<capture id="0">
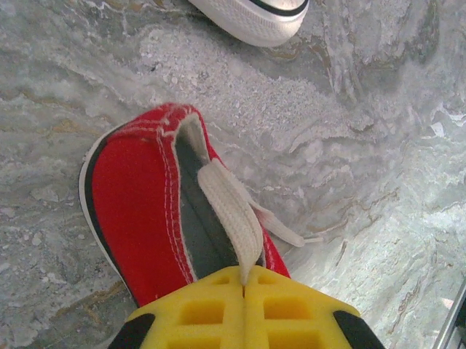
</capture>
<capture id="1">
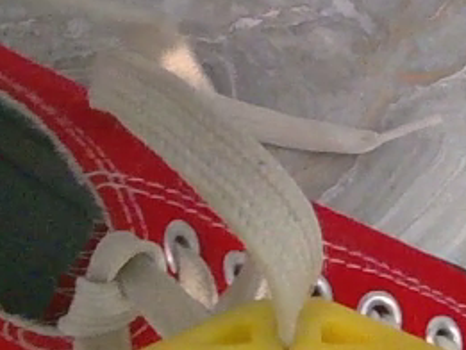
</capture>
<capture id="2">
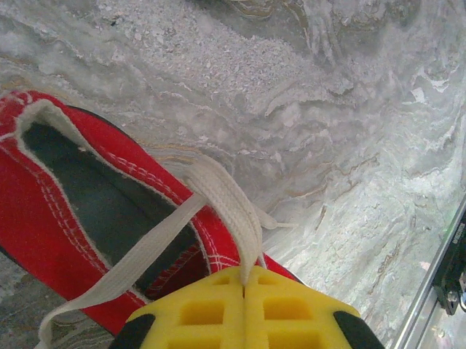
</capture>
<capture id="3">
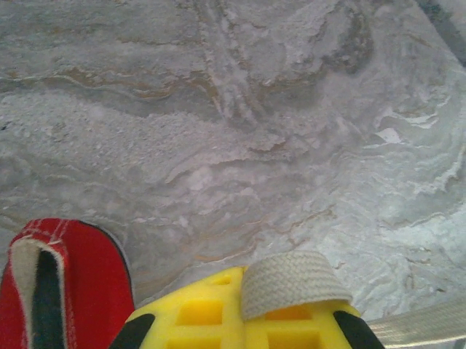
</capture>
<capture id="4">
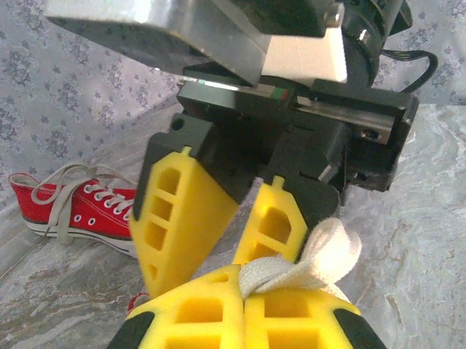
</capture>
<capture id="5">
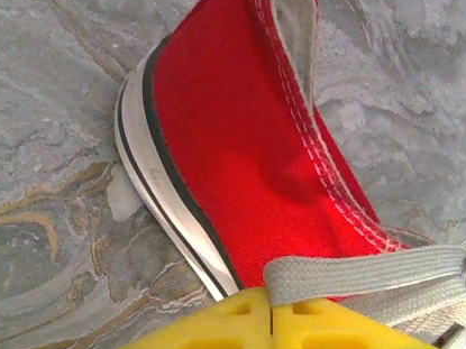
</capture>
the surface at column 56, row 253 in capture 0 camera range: 5.3 inches
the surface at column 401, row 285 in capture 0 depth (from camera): 11.8 inches
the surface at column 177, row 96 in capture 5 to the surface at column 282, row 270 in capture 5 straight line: 2.3 inches
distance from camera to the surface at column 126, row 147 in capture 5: 5.4 inches
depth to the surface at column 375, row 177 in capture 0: 11.0 inches
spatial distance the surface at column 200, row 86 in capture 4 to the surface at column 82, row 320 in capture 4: 9.8 inches
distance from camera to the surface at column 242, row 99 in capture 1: 7.8 inches
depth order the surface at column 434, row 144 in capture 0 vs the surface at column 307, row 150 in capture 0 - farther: The surface at column 434, row 144 in capture 0
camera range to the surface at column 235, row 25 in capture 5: 4.3 inches
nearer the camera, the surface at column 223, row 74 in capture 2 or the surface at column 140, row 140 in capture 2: The surface at column 140, row 140 in capture 2
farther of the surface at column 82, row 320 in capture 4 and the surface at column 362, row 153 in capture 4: The surface at column 82, row 320 in capture 4
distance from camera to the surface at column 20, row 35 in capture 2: 5.1 inches
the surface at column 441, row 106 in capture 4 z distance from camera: 21.0 inches
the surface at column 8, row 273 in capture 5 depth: 4.7 inches
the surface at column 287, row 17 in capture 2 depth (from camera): 9.0 inches
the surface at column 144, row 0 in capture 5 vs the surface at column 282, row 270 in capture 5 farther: The surface at column 144, row 0 in capture 5
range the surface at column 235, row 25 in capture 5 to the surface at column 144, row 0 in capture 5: 3.1 inches
